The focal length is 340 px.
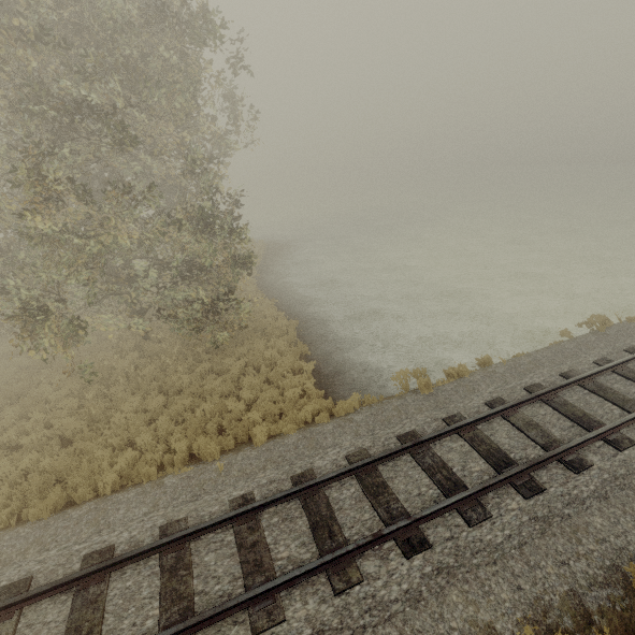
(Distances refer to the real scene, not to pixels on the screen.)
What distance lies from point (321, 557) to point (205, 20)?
13.1m

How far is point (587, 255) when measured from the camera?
2295cm

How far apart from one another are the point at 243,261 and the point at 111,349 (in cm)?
726

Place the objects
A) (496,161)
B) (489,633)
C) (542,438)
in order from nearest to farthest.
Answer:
1. (489,633)
2. (542,438)
3. (496,161)

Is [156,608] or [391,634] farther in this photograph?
[156,608]

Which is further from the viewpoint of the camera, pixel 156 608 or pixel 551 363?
pixel 551 363

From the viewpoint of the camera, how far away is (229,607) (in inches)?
218

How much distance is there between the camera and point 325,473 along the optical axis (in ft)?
26.0

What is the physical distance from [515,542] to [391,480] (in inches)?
94.6

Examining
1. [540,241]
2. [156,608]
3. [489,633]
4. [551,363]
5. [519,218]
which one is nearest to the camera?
[489,633]

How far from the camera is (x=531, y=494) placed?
7.03m

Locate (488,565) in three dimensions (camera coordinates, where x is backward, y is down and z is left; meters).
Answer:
(-6.14, 4.37, -3.01)

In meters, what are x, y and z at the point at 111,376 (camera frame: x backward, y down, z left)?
(-12.89, 2.21, 7.81)

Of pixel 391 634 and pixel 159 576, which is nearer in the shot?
pixel 391 634

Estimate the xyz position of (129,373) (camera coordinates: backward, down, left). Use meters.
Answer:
(-12.77, 2.07, 7.04)

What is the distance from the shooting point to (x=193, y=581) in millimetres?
6102

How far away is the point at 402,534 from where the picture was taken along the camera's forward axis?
6.51m

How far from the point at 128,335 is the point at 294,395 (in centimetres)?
882

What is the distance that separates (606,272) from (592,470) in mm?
17685
